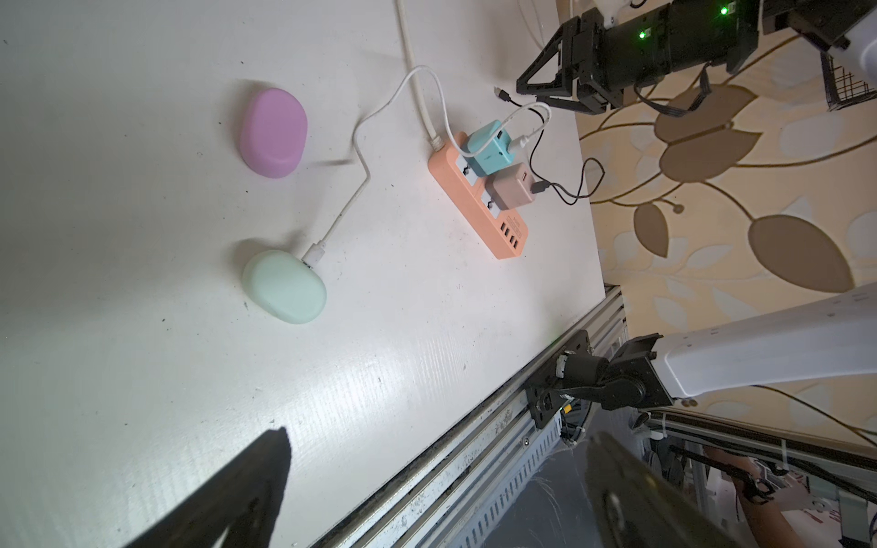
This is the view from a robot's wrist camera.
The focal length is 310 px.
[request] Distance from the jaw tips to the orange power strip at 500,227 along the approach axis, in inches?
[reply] ~12.0 inches
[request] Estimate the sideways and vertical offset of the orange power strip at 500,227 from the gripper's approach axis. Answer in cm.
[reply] 8.0 centimetres to the right, 3.7 centimetres down
